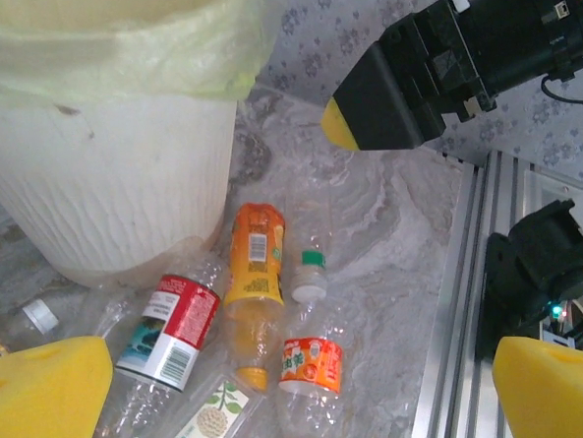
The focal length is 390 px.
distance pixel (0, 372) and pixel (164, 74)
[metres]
~0.202 metres
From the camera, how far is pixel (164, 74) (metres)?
~0.235 metres
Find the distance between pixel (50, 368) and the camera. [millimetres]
~74 millimetres
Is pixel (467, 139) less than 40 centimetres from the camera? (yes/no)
no
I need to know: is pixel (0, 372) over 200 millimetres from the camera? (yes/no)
no
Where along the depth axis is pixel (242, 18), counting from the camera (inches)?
~10.1 inches
